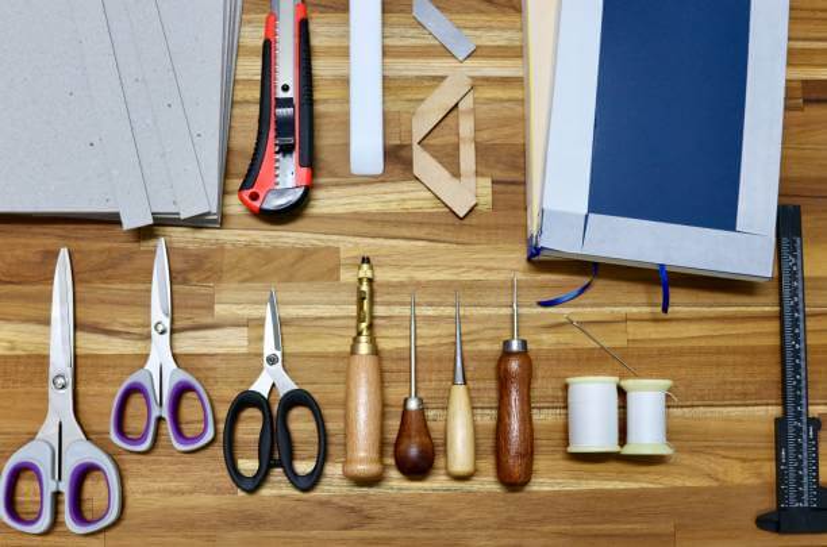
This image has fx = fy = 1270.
the red knife handle located at (265, 138) distance from the scissors with purple handle located at (161, 380) = 7 in
the red knife handle located at (265, 138) depth value = 35 in
the thread spool located at (593, 415) z-depth = 34 in
length of the small black-handled scissors located at (281, 416) = 5 in
max-extent winner the scissors with purple handle located at (161, 380) vs the thread spool located at (593, 415) = the scissors with purple handle
